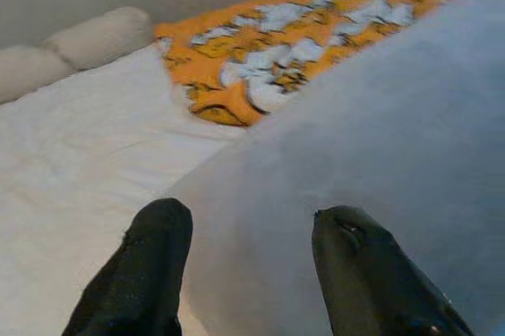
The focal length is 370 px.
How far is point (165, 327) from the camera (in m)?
0.07
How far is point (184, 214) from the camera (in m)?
0.10
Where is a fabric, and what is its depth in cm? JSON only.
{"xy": [239, 60], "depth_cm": 71.0}
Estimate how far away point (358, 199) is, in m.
0.17
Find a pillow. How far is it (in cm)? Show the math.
Pixel: (96, 42)
Opposite edges: (60, 56), (150, 21)
Size in the image = √((150 - 60)² + (56 - 21)²) = 97 px
True size ≈ 26.1 cm
Distance = focal length × true size / size in the image = 370 × 26.1 / 97 = 99.6 cm
